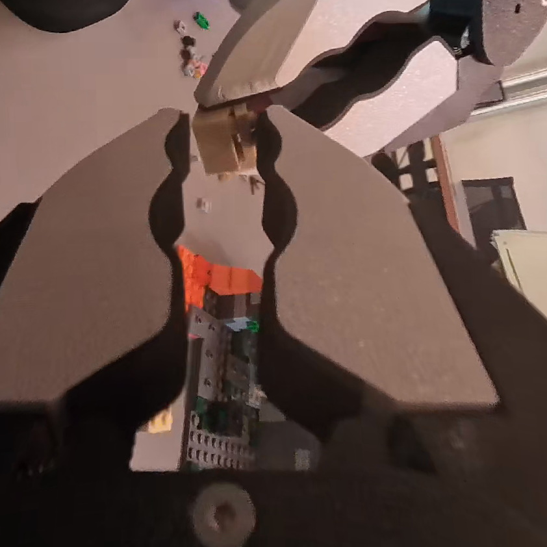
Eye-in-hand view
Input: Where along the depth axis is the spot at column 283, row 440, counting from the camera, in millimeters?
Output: 379 mm.
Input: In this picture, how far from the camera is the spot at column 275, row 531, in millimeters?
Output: 56 mm.
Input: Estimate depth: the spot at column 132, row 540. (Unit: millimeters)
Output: 54 mm.
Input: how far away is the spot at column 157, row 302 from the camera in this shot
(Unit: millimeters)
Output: 78 mm.
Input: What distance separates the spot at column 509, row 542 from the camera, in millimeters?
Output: 58 mm.
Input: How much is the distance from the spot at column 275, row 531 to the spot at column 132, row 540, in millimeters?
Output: 13 mm.
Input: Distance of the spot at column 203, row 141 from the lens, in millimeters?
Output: 132 mm.
